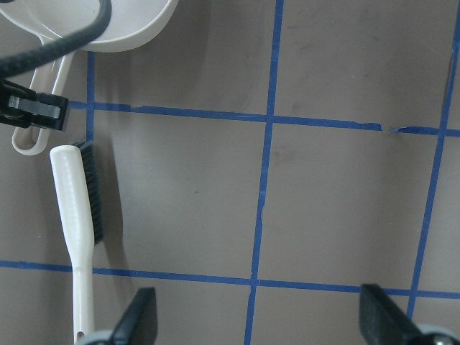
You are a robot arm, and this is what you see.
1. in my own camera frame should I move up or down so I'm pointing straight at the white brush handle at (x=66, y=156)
Up
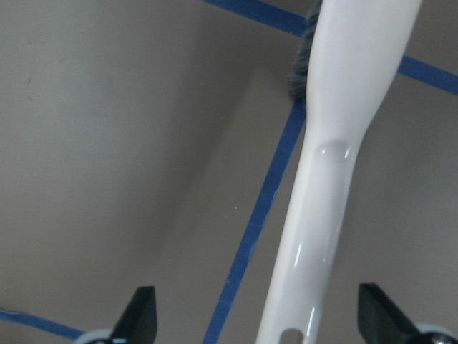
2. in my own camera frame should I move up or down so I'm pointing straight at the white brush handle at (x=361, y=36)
Up
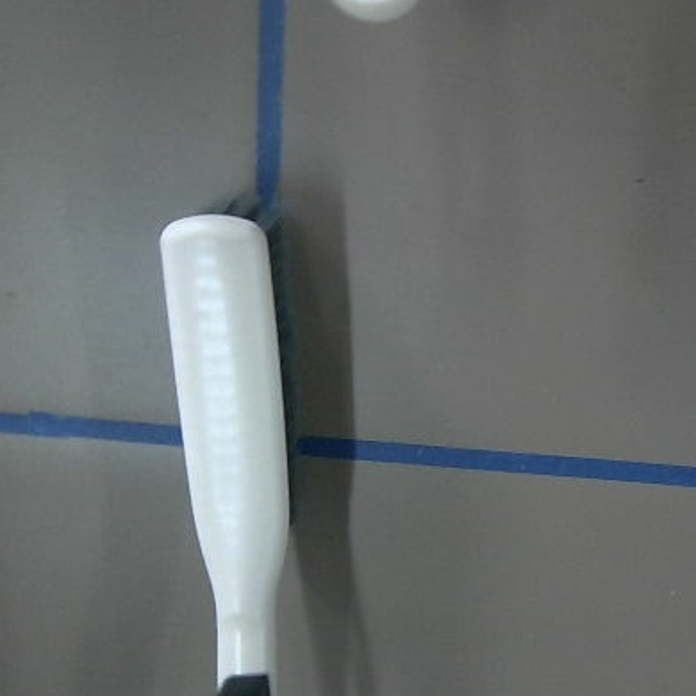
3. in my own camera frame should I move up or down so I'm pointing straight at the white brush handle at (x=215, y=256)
Up
